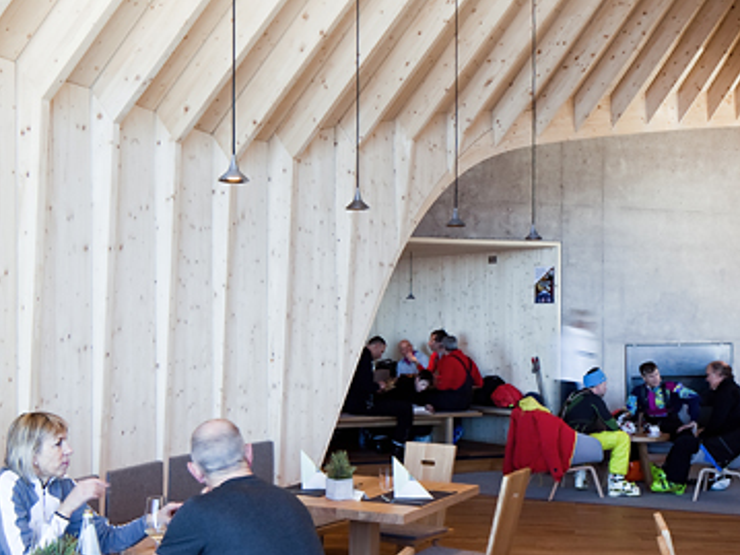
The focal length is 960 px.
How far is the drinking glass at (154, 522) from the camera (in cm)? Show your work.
Opposite edges: (151, 496), (157, 547)
Actual span ≈ 21.1 cm
Apparent span = √((157 − 151)² + (547 − 496)²) = 51 px
Distance = focal length × actual span ÷ apparent span = 960 × 21.1 ÷ 51 = 397.2 cm
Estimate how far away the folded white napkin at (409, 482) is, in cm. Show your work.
Opposite edges: (393, 457), (432, 498)
Actual span ≈ 31.4 cm
Apparent span = √((432 − 393)² + (498 − 457)²) = 57 px
Distance = focal length × actual span ÷ apparent span = 960 × 31.4 ÷ 57 = 528.8 cm
